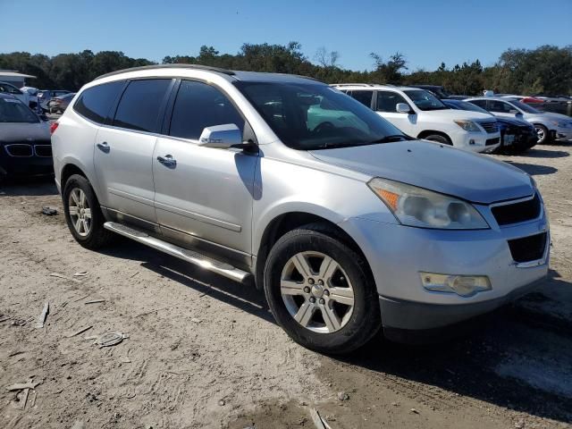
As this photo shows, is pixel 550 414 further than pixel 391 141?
No

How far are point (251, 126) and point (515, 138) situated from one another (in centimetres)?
1216

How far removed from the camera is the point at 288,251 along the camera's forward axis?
3168 mm

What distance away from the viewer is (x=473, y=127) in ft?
36.2

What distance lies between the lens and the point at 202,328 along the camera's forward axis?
357 centimetres

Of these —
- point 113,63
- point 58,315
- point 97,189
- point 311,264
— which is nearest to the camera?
point 311,264

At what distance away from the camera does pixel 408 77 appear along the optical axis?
47.7 meters

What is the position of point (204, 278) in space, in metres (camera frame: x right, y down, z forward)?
(-0.75, 0.59, 4.53)

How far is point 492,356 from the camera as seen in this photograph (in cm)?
326

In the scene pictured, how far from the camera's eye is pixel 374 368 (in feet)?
10.2

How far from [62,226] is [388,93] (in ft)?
26.1

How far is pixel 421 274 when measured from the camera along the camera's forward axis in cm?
268

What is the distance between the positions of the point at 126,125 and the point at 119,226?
0.95 m

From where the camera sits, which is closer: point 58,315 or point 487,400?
point 487,400

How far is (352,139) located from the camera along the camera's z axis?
3.78m

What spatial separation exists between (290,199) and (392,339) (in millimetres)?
1048

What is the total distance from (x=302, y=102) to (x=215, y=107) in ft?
2.35

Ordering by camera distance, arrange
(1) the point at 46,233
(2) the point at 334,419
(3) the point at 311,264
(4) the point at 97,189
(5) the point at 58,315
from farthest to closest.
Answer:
(1) the point at 46,233 → (4) the point at 97,189 → (5) the point at 58,315 → (3) the point at 311,264 → (2) the point at 334,419

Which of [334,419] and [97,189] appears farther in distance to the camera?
[97,189]

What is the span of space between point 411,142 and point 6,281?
373 centimetres

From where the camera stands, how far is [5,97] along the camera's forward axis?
31.2 ft

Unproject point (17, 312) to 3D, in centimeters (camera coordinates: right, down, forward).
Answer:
(-206, 75, 379)

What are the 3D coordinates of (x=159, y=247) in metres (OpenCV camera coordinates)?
(-1.06, 0.27, 4.15)
